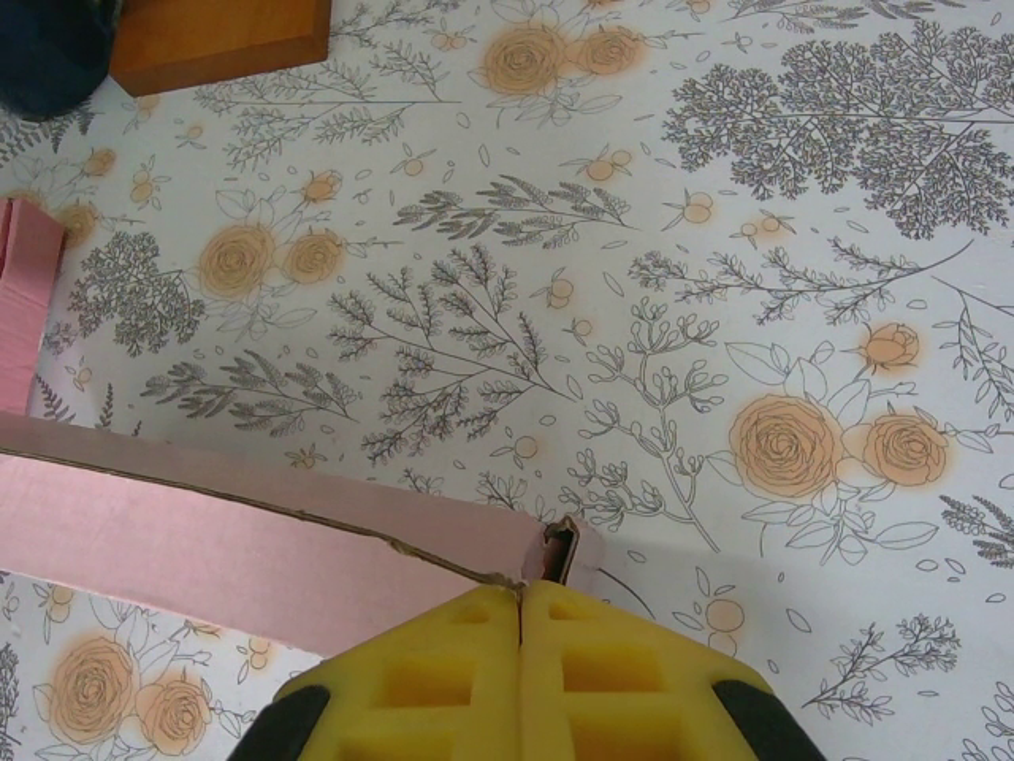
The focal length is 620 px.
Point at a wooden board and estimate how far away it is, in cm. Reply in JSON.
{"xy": [175, 43], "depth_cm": 33.1}
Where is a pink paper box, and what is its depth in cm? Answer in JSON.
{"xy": [29, 237], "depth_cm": 30.2}
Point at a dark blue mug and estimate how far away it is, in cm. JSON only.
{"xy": [54, 40], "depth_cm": 32.6}
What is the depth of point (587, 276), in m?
0.265
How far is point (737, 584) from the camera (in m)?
0.218
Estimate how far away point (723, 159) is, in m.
0.269
